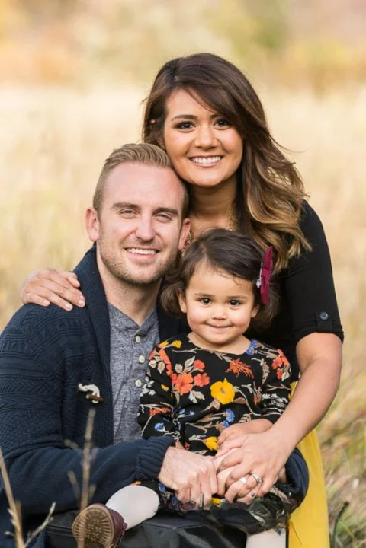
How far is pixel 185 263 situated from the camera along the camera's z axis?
5.74 meters

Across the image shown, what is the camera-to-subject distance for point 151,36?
22.9m

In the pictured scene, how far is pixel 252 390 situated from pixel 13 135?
7.71m

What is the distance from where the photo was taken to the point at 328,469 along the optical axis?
7645 millimetres

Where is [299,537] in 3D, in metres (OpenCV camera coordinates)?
(0.41, 0.93, 5.58)

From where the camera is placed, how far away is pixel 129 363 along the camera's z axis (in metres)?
5.80

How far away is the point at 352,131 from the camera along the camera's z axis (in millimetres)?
14700

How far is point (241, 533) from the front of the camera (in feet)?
16.8

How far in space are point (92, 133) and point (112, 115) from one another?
0.91 meters

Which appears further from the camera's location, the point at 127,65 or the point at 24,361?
the point at 127,65

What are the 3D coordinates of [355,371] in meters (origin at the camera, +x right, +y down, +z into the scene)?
(0.95, 0.53, 8.71)

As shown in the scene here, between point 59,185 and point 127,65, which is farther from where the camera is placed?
point 127,65

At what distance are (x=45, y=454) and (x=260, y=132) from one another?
6.30 ft

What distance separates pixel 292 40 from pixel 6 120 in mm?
12692

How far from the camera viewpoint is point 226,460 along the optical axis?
5209 mm

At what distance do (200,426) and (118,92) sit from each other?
41.7 ft

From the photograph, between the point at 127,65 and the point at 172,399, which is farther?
the point at 127,65

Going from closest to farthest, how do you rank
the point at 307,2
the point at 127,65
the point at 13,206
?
the point at 13,206
the point at 127,65
the point at 307,2

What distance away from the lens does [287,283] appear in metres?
6.41

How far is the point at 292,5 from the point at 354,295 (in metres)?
17.8

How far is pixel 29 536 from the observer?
205 inches

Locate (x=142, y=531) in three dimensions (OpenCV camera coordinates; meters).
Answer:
(-0.13, 0.81, 4.97)

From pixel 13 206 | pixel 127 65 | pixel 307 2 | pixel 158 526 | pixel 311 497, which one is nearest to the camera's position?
pixel 158 526
